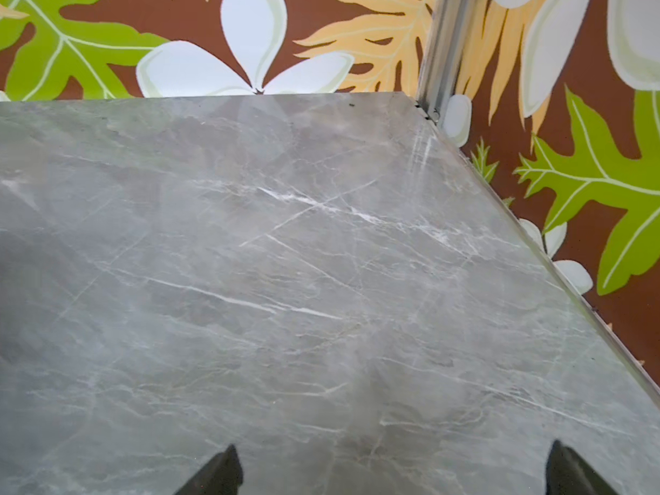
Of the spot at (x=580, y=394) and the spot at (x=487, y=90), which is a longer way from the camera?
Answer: Between the spot at (x=580, y=394) and the spot at (x=487, y=90), the greater distance from the camera belongs to the spot at (x=487, y=90).
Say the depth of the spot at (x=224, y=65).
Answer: The spot at (x=224, y=65) sits 42.5 cm from the camera.
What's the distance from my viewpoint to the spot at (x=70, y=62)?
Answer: Measured from the camera, the spot at (x=70, y=62) is 39.3 cm away.
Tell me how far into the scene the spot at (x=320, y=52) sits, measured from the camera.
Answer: Along the camera's viewing axis, the spot at (x=320, y=52) is 43.8 cm out.
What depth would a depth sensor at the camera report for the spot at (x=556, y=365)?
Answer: The camera is separated from the spot at (x=556, y=365) by 21.4 cm.
